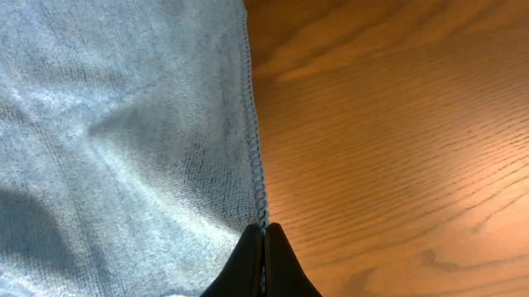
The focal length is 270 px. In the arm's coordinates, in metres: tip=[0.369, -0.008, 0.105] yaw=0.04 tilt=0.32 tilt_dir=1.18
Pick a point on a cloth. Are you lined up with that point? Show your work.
Cloth: at (133, 198)
Going straight down, the gripper lands at: (242, 171)
Offset right in the picture ≈ -0.080 m
Offset up in the picture ≈ -0.017 m
Picture right, in the arm's axes = (cos(yaw), sin(yaw)) = (cos(0.04), sin(0.04)) = (0.999, 0.040)
Picture up, in the arm's axes = (-sin(yaw), cos(yaw)) = (-0.040, 0.999)
Move = offset right · picture right + offset up · picture up = -0.080 · (0.999, 0.040) + (-0.017) · (-0.040, 0.999) = (-0.079, -0.020) m
Target = tip + move = (0.369, -0.008) + (-0.079, -0.020) = (0.290, -0.028) m
Distance to move = √((-0.079)² + (-0.020)²) = 0.081 m
Lined up (within 0.02 m)? 0.081 ≥ 0.02, so no
